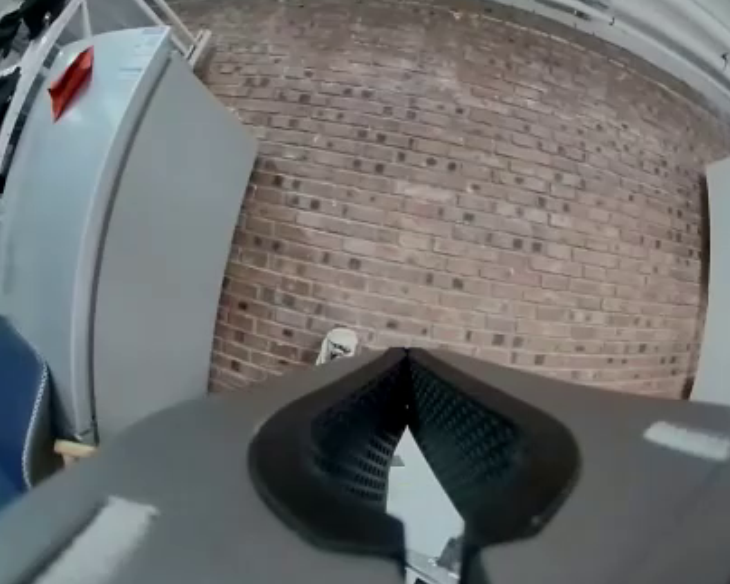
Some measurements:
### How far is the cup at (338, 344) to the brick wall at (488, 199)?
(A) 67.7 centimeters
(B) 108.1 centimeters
A

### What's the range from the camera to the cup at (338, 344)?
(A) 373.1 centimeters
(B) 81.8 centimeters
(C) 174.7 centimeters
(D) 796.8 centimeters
B

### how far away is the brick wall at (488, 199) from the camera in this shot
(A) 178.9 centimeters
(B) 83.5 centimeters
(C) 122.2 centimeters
B

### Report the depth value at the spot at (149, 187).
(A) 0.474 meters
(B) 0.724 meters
A

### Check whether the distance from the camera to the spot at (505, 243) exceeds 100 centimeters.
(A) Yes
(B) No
B

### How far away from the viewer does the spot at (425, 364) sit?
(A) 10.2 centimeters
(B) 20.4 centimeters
A

